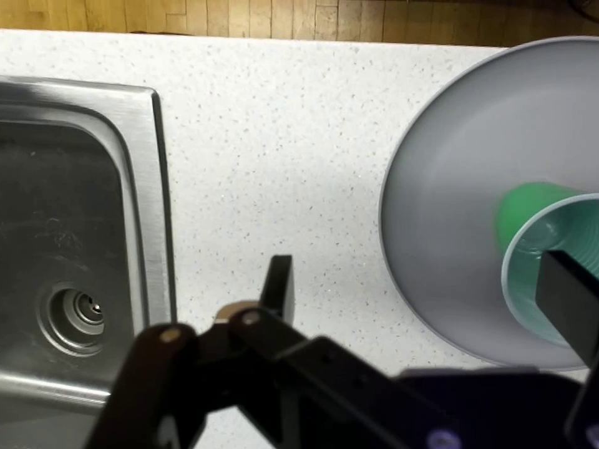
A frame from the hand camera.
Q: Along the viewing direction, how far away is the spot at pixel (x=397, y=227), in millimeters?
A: 374 millimeters
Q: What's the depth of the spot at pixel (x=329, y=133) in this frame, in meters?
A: 0.37 meters
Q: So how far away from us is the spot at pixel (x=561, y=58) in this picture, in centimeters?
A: 31 centimeters
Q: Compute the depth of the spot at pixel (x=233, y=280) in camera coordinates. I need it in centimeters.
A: 44 centimeters
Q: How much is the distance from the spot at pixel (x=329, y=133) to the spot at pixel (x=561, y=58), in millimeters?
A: 179 millimeters
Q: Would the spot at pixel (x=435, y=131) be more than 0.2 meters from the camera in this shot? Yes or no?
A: yes
